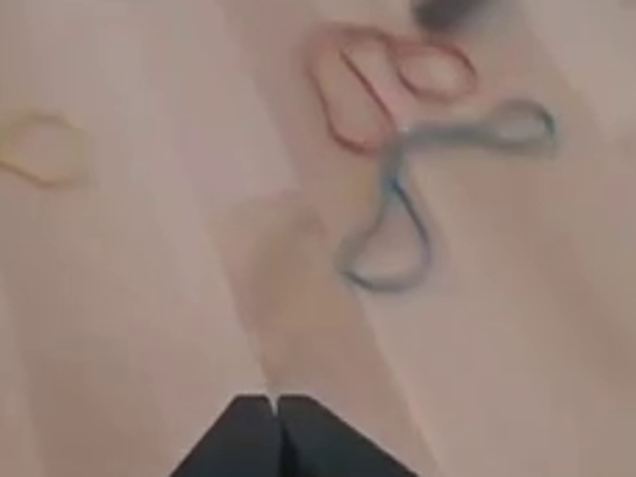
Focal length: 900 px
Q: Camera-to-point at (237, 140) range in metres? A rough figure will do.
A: 0.42
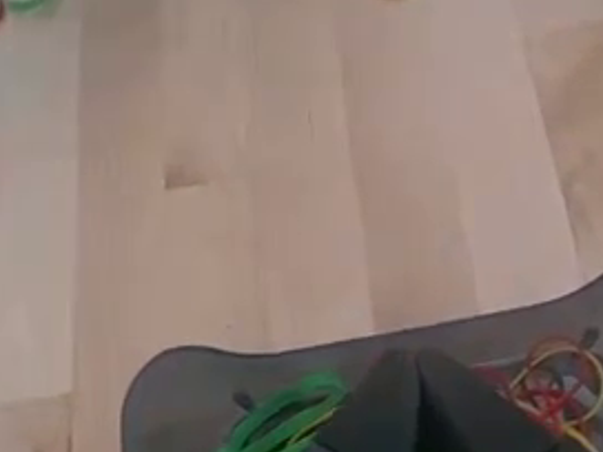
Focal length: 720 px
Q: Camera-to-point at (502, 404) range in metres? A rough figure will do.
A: 0.08
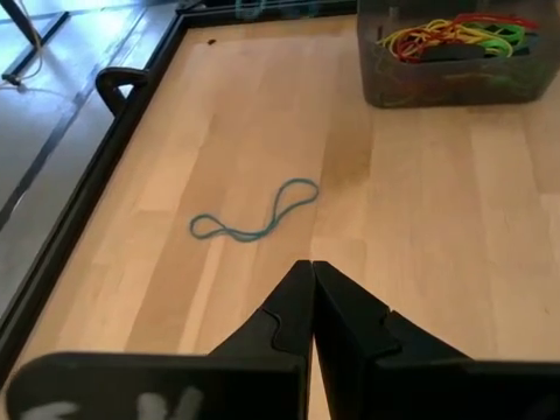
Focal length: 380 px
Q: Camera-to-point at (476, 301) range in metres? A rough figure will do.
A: 0.28
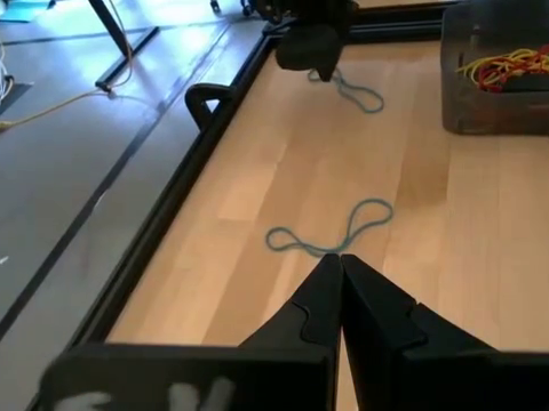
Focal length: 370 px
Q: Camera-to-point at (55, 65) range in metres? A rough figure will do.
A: 3.09
